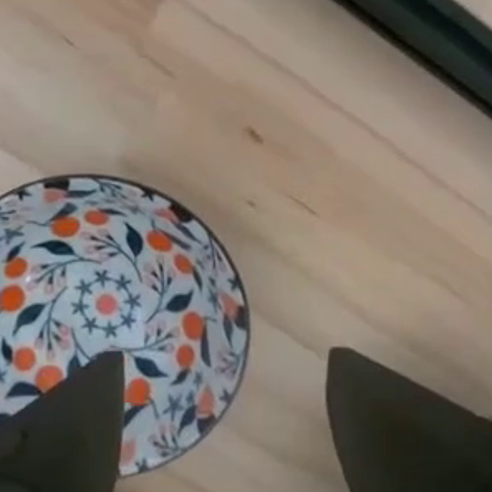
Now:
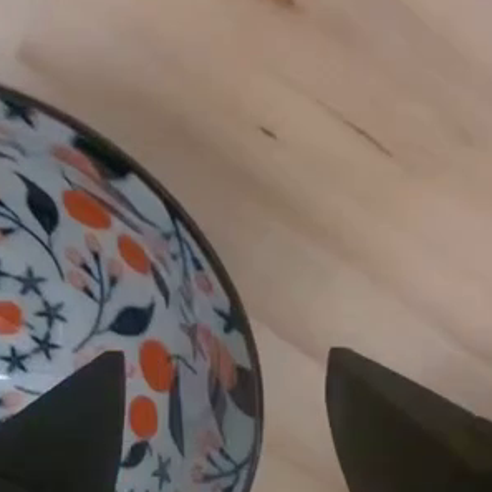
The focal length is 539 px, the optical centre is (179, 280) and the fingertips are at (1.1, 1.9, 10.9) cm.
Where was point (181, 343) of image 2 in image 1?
[207, 309]
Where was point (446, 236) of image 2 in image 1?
[353, 259]
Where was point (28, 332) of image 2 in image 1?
[119, 312]
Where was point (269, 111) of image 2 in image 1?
[250, 193]
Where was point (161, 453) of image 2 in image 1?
[197, 370]
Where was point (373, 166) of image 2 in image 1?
[310, 222]
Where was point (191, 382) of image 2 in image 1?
[215, 327]
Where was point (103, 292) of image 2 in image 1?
[163, 287]
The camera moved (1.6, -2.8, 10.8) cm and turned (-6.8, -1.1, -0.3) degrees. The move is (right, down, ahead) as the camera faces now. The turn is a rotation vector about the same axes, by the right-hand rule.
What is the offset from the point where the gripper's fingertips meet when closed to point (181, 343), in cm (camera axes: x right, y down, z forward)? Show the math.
In image 1: (207, 309)
Lens distortion: small
With the camera's turn undone = (207, 309) rotated by (6.8, 1.1, 0.3) degrees = (217, 245)
Disparity in y = 245 − 343 = -98 px
Pixels from centre = 245 − 280 = -35 px
Depth = (focal length × move down − pixels from centre × move ahead) / disparity = (539 × (-2.8) − (-35) × 10.8) / (-98) = (-1509.2 − (-378)) / (-98) = -1131.2 / (-98) = 11.5 cm
Right of the camera = (x − centre x) × depth / focal length = (181 − 179) × 11.5 / 539 = 0.0 cm
Down from the camera = (y − centre y) × depth / focal length = (343 − 280) × 11.5 / 539 = 1.3 cm
Offset = (right, down, depth) − fingertips = (0.0, 1.3, 11.5) − (1.1, 1.9, 10.9) = (-1.1, -0.6, 0.6) cm
Between the fingers? maybe
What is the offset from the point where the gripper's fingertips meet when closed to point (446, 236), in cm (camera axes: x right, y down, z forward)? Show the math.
In image 1: (353, 259)
Lens distortion: small
With the camera's turn undone = (353, 259) rotated by (6.8, 1.1, 0.3) degrees = (367, 195)
Disparity in x = 367 − 446 = -79 px
Pixels from centre = 367 − 179 = 188 px
Depth = (focal length × move right − pixels from centre × move ahead) / disparity = (539 × 1.6 − 188 × 10.8) / (-79) = (862.4 − 2030.4) / (-79) = -1168 / (-79) = 14.8 cm
Right of the camera = (x − centre x) × depth / focal length = (446 − 179) × 14.8 / 539 = 7.3 cm
Down from the camera = (y − centre y) × depth / focal length = (236 − 280) × 14.8 / 539 = -1.2 cm
Offset = (right, down, depth) − fingertips = (7.3, -1.2, 14.8) − (1.1, 1.9, 10.9) = (6.2, -3.1, 3.9) cm
Between the fingers? no
